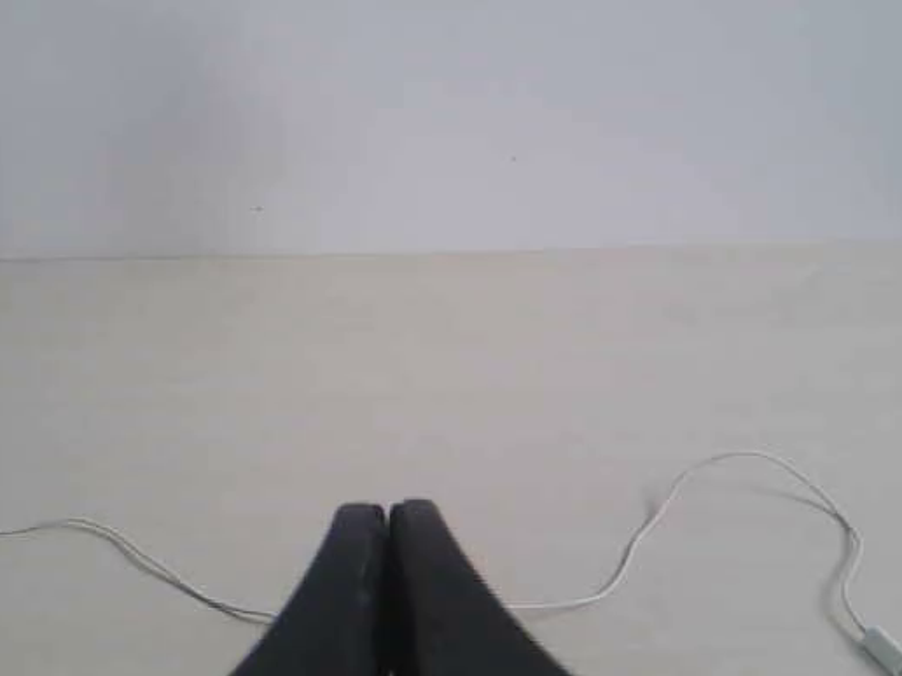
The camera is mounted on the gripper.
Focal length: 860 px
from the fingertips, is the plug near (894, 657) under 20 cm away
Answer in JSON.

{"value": false}

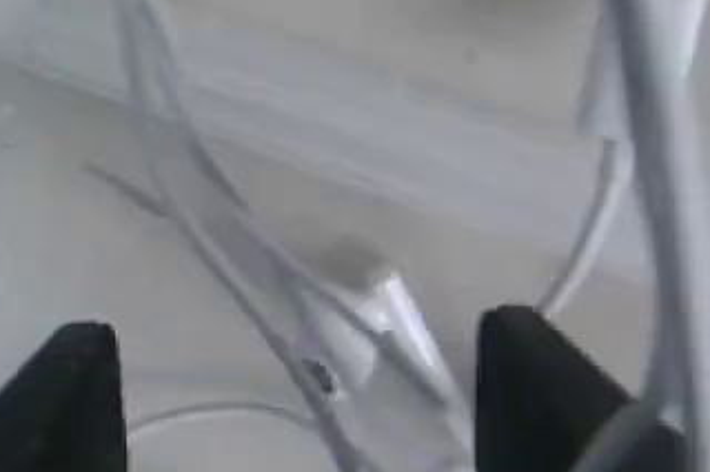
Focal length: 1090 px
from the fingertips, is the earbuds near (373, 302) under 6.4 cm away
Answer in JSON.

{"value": true}

